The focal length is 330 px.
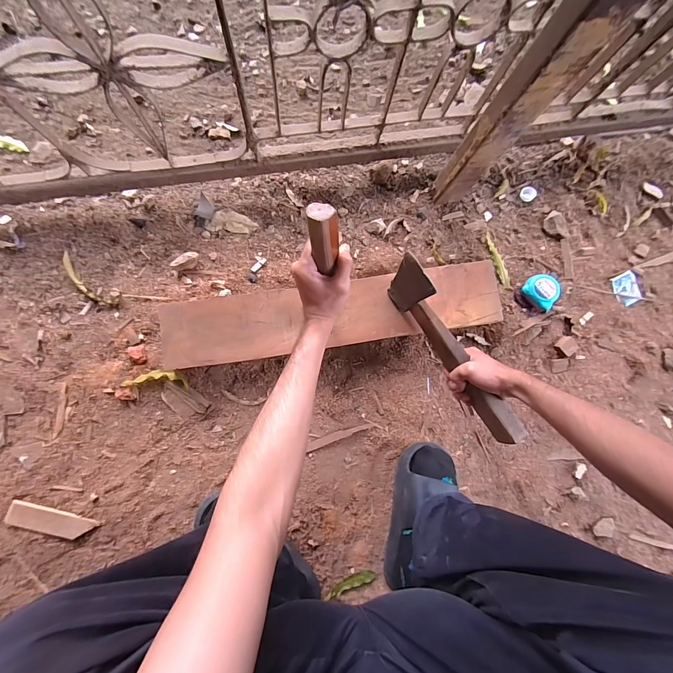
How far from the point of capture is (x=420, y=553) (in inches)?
18.69

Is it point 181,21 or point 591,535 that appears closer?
point 591,535

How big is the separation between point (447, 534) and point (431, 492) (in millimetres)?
115

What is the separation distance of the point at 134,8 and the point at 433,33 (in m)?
0.74

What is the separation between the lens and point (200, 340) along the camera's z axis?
22.10 inches

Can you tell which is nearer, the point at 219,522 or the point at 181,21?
the point at 219,522

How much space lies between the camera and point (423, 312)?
549 mm

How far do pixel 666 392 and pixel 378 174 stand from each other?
756 mm

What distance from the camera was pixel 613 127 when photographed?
2.286 ft

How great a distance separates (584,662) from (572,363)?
1.815 ft

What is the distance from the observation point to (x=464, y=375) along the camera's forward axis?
51.2 cm

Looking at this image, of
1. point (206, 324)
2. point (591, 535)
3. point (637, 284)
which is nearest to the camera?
point (206, 324)

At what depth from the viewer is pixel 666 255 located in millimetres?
721

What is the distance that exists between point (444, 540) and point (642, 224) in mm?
805

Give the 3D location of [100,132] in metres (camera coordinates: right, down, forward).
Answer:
(-0.510, -0.442, 0.714)

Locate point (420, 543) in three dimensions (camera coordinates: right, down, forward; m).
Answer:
(0.123, 0.302, 0.481)

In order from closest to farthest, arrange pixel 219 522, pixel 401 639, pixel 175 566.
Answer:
pixel 219 522
pixel 175 566
pixel 401 639

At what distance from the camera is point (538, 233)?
70.4 centimetres

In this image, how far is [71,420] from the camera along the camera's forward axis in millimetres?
576

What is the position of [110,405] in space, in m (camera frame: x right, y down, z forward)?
(-0.401, 0.123, 0.585)

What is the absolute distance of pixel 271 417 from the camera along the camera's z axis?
0.37 meters

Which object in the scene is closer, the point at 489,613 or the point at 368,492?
the point at 489,613

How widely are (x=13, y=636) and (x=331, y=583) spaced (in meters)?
0.50
